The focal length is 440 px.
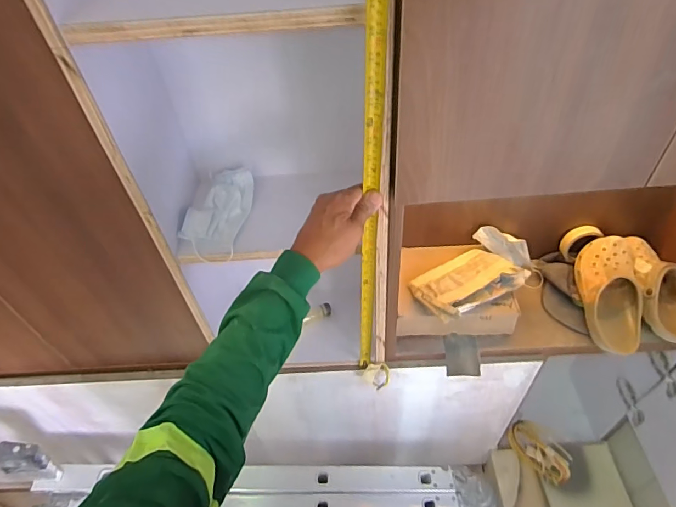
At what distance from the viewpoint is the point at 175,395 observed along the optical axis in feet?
1.560

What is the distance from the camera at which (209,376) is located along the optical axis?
494 millimetres

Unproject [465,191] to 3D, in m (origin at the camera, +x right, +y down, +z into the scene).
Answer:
(0.173, -0.085, 0.594)

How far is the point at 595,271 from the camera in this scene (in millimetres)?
970

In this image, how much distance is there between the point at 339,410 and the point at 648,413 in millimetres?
796

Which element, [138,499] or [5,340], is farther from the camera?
[5,340]

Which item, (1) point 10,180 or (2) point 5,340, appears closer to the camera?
(1) point 10,180

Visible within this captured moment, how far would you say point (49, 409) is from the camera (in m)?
1.079

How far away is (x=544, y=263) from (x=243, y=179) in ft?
2.467

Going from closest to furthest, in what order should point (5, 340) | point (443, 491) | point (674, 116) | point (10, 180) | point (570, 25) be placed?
point (570, 25) → point (674, 116) → point (10, 180) → point (5, 340) → point (443, 491)

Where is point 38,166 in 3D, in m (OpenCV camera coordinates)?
(-0.414, -0.120, 0.603)

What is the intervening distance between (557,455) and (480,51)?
1.159m

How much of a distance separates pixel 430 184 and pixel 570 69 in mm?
200

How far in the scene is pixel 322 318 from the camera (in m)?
1.031

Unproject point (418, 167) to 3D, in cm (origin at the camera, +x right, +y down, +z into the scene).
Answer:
(10.4, -11.1, 55.9)

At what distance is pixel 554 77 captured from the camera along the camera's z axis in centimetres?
47.7

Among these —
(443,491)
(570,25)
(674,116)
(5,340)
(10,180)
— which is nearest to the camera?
(570,25)

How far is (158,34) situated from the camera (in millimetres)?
454

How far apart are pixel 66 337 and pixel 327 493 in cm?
74.0

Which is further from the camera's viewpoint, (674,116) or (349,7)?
(674,116)

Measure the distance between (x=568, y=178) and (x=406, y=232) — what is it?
0.497 meters

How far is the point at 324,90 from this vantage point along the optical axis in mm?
702

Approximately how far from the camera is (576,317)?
38.97 inches
